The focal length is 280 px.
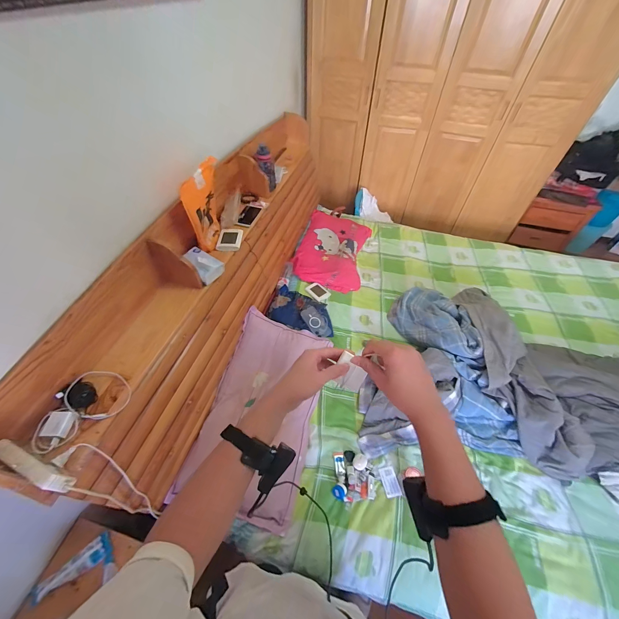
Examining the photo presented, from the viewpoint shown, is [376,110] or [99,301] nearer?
[99,301]

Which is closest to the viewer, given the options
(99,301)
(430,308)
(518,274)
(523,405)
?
(99,301)

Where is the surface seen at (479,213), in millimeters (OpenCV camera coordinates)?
(1244, -701, 2029)

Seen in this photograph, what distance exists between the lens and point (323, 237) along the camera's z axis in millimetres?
1713

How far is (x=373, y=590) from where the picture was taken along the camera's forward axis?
2.646 feet

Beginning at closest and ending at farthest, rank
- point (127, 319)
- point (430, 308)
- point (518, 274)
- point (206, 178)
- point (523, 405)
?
1. point (127, 319)
2. point (206, 178)
3. point (523, 405)
4. point (430, 308)
5. point (518, 274)

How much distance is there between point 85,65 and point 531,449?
5.618 feet

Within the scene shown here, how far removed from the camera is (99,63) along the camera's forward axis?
2.034 feet

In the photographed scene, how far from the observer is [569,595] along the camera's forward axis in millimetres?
838

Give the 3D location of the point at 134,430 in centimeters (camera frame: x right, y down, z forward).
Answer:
(-47.7, 33.0, 75.7)

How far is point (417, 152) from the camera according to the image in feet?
6.195

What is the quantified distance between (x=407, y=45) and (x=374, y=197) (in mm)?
881

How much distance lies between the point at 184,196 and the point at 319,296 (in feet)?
2.619

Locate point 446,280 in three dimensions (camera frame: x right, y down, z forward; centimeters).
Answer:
(79.0, -16.9, 160.8)

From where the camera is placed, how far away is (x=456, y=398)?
1081mm

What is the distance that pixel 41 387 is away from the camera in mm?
642

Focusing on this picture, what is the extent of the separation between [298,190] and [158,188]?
2.725ft

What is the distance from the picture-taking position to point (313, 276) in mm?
1517

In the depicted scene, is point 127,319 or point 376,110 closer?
point 127,319

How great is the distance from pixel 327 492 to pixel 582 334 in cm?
147.9

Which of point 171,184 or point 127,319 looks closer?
point 127,319

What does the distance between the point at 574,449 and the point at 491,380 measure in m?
0.313

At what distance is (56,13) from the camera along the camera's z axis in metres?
0.510
